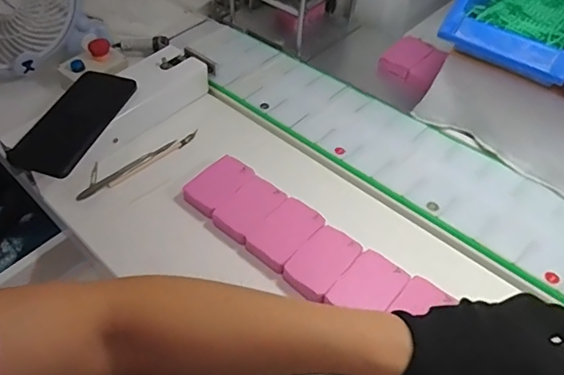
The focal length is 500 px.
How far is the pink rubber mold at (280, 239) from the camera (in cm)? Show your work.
Edge pixels: (307, 206), (259, 259)
Actual span across the line of sight ≈ 7.0 cm
Span in the image = sqrt((307 - 259)^2 + (259 - 206)^2) = 72 px
Distance from the camera = focal length * actual span / span in the image = 500 * 7.0 / 72 = 48.6 cm
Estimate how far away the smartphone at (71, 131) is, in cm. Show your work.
Edge pixels: (122, 77), (28, 172)
Actual span across the line of sight ≈ 15.1 cm
Span in the image = sqrt((122 - 28)^2 + (172 - 77)^2) = 134 px
Distance from the camera = focal length * actual span / span in the image = 500 * 15.1 / 134 = 56.3 cm
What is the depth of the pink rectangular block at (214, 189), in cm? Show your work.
Edge pixels: (191, 206), (240, 161)
Actual span across the line of sight ≈ 7.2 cm
Span in the image = sqrt((240 - 191)^2 + (206 - 161)^2) = 67 px
Distance from the camera = focal length * actual span / span in the image = 500 * 7.2 / 67 = 53.7 cm
